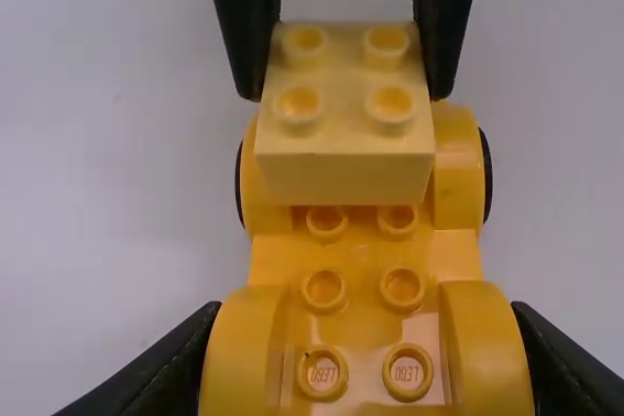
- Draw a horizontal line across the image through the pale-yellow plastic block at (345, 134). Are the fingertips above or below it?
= Below.
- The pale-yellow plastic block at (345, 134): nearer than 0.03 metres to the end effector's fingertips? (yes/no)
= No.
